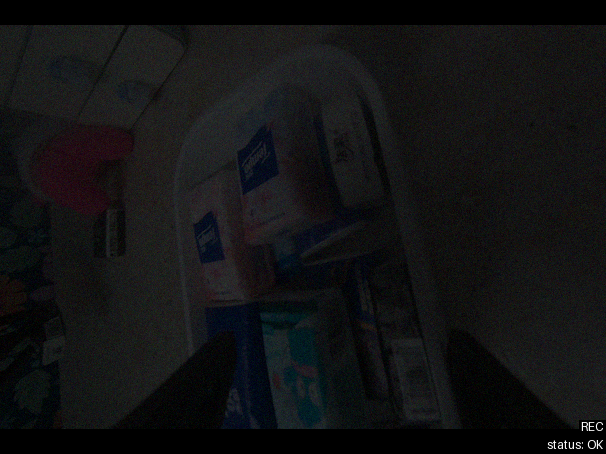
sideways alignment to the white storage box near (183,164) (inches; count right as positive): -4.2
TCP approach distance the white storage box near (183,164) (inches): 4.4
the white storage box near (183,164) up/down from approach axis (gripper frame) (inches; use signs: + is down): -1.1
